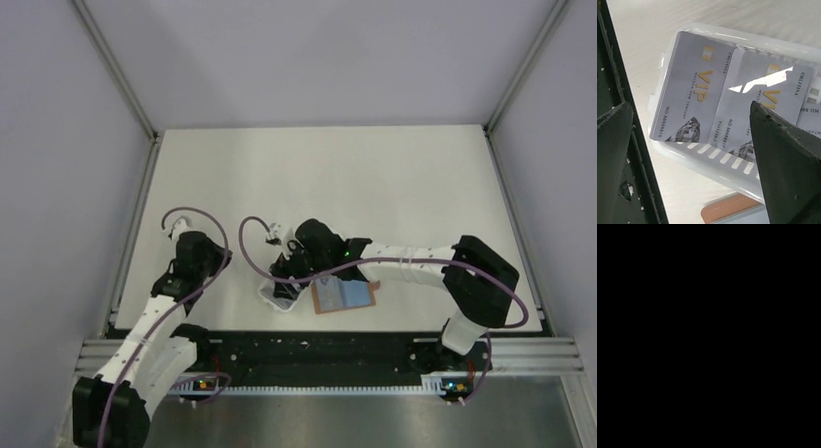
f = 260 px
What is the distance that the fingertips are from the white slotted plastic tray at [710, 152]? Answer: Around 7.5 centimeters
